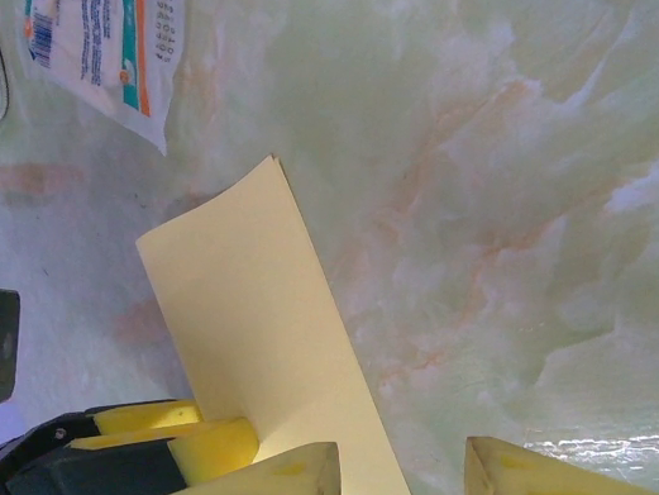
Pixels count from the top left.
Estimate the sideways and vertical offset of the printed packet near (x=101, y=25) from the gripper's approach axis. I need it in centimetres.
Left: 13 cm; up: 8 cm.
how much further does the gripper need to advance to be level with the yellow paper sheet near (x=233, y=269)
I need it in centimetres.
11 cm.
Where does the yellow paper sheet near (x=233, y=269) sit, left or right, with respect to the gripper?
Left.
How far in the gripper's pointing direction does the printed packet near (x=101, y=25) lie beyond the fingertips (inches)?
7 in.
